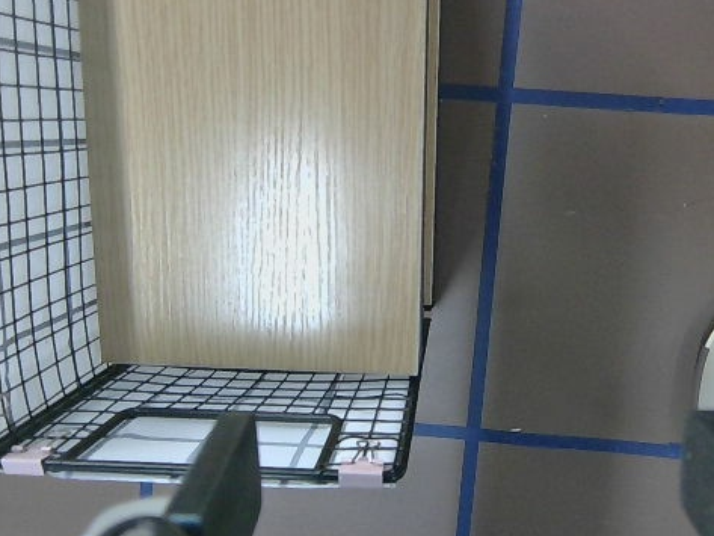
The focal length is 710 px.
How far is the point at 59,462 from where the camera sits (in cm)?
26.6

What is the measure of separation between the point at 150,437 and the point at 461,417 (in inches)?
10.38

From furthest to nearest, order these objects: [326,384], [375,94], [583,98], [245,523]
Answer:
1. [583,98]
2. [326,384]
3. [375,94]
4. [245,523]

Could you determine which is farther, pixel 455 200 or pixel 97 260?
pixel 455 200

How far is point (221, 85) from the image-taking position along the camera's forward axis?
1.108 feet

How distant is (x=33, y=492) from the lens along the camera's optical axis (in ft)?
1.844

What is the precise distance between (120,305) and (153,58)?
4.82 inches

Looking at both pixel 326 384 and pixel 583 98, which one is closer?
pixel 326 384

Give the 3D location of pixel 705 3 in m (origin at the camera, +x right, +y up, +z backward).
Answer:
(0.216, 0.164, -0.418)

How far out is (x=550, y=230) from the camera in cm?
46.2

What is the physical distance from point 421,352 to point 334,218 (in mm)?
79

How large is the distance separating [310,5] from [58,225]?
163 mm

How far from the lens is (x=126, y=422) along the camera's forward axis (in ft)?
1.014

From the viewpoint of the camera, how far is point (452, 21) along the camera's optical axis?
0.444 metres

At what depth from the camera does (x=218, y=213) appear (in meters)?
0.350

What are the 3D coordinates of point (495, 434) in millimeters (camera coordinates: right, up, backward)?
(99, -118, -498)

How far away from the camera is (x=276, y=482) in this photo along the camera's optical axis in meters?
0.250

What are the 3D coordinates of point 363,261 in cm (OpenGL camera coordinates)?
(0.3, 0.3, -34.2)

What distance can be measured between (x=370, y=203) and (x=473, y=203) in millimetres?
149

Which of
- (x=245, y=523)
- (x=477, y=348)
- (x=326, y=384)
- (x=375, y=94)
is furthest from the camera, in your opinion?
(x=477, y=348)

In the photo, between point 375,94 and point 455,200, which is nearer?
point 375,94

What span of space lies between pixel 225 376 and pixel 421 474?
0.209m

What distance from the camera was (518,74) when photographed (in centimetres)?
44.4
